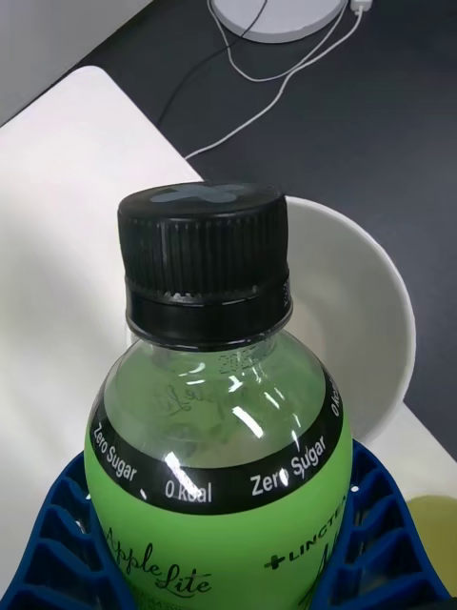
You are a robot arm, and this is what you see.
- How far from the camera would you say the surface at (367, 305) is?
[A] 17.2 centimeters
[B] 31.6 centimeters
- B
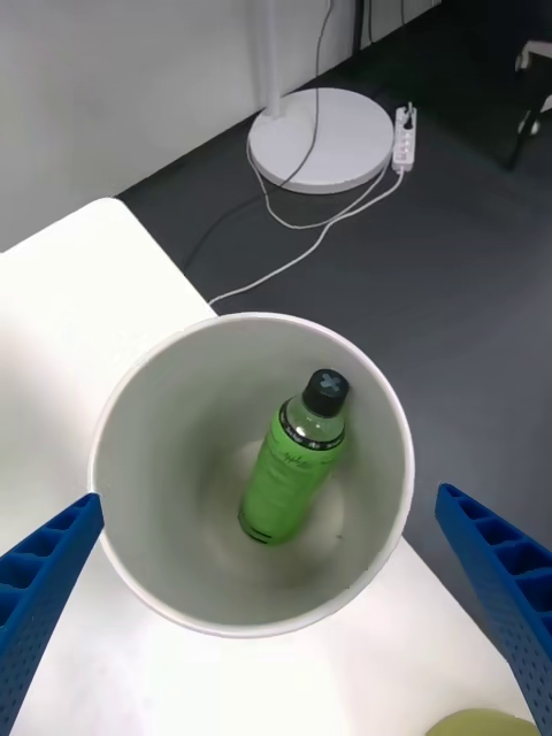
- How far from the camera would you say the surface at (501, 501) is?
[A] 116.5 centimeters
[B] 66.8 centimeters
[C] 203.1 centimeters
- A
